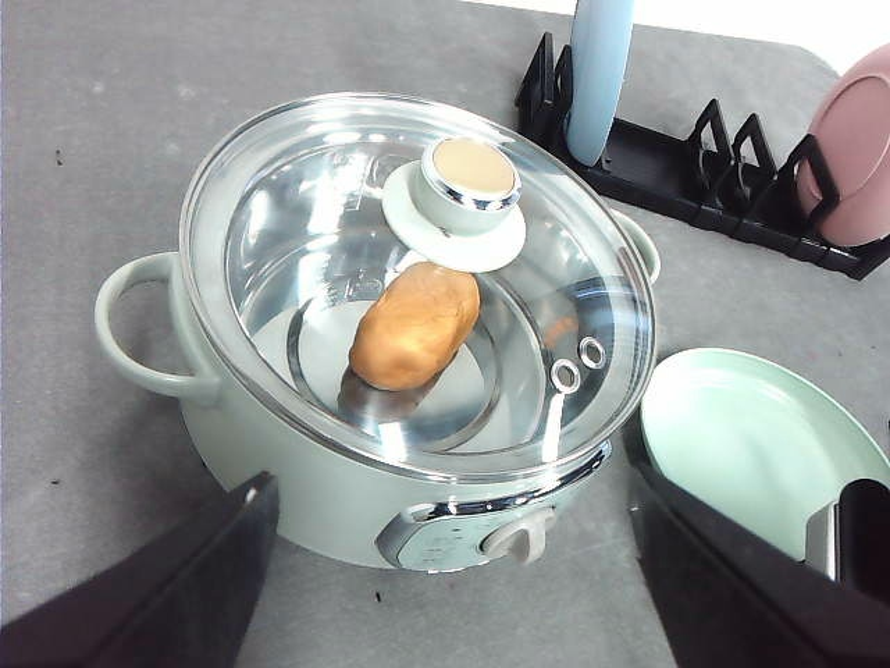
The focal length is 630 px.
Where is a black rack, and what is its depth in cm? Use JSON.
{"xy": [697, 184], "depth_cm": 66.8}
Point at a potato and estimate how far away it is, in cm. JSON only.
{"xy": [409, 334], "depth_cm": 33.4}
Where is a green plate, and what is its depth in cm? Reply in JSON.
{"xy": [743, 432], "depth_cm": 50.5}
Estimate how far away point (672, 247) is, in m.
0.625
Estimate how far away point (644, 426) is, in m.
0.460
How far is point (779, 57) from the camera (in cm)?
99.0
